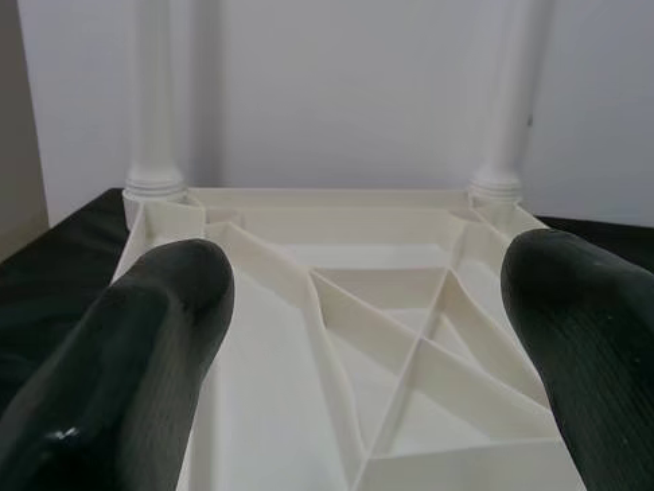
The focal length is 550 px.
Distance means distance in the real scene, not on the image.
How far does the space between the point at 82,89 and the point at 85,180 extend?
3.72 inches

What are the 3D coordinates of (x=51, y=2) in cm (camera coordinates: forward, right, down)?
(47.5, -24.7, -21.9)

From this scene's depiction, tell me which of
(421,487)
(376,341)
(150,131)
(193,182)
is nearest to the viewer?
(421,487)

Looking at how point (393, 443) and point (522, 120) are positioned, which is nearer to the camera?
point (393, 443)

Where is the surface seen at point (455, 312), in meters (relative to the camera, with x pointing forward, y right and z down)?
(0.341, 0.080, 0.042)

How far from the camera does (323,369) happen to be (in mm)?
284

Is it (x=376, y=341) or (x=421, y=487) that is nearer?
(x=421, y=487)

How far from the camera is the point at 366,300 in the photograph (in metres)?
0.343

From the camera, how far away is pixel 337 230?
1.446ft

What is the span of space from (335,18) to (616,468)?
1.578 feet

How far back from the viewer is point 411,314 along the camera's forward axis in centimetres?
34.6

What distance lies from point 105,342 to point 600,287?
6.5 cm

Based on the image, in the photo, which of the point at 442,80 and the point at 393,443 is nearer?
the point at 393,443

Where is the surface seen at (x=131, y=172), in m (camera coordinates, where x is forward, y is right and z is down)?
(0.415, -0.150, -0.056)

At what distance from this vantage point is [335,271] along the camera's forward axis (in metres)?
0.348

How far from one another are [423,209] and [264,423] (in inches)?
10.76

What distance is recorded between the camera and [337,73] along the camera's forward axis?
51.1 cm

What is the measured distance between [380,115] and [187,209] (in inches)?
8.60

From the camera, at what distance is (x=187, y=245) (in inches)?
3.89

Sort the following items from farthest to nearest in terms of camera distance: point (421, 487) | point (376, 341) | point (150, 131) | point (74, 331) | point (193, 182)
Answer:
point (193, 182) → point (150, 131) → point (376, 341) → point (421, 487) → point (74, 331)

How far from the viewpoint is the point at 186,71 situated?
50.6 cm

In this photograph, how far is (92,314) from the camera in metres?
0.069

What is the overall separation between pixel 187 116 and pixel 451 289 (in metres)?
0.318
